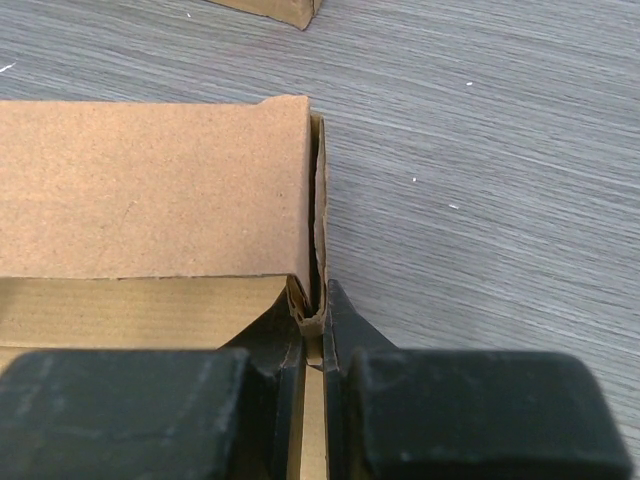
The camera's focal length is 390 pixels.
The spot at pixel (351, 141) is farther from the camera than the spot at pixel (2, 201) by 4.1 inches.
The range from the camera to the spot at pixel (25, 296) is 6.8 inches.
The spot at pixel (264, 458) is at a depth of 2.4 inches.
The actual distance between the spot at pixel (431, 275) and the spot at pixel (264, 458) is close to 5.0 inches.
